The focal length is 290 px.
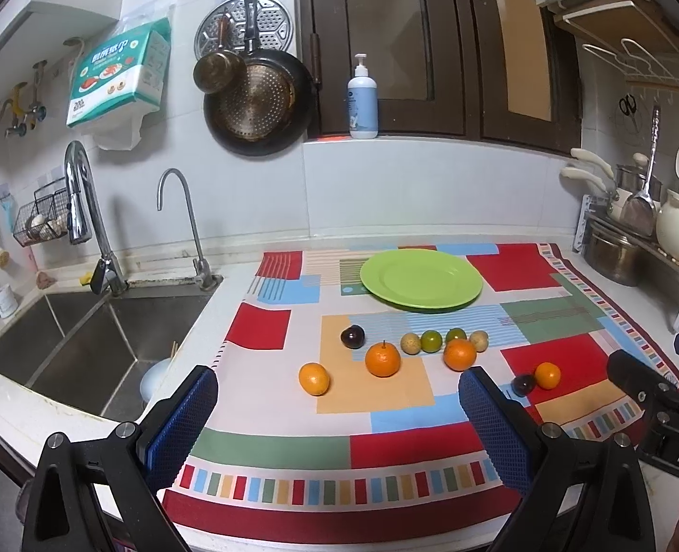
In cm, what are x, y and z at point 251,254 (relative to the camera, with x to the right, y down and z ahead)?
(-19.7, -4.8, 63.5)

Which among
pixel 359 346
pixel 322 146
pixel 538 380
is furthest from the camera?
pixel 322 146

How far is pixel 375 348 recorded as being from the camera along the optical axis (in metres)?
0.32

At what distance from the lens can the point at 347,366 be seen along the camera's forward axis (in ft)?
1.12

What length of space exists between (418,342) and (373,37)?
2.091ft

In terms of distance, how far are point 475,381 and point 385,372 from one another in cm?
23.1

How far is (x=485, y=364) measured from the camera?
0.33 m

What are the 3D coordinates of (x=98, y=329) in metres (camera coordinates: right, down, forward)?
(-0.575, 0.121, 0.518)

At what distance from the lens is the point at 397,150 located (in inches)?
21.68

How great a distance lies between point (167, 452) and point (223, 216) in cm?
61.5

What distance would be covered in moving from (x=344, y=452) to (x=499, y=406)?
0.683ft

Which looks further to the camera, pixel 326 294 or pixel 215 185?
pixel 215 185

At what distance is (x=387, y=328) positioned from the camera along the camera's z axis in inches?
15.98

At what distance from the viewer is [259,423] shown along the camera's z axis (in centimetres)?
26.8

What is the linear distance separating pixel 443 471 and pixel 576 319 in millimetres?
366

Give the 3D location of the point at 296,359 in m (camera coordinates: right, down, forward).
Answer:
(-0.054, 0.105, 0.357)

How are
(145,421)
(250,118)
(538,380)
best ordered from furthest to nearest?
(250,118) > (538,380) > (145,421)

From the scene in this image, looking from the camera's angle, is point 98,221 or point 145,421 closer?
point 145,421

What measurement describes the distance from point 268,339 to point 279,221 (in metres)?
0.31

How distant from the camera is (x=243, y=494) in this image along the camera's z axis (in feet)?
0.64

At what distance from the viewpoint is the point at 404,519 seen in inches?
6.76

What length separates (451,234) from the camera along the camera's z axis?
619 mm

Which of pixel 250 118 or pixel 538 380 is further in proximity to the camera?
pixel 250 118
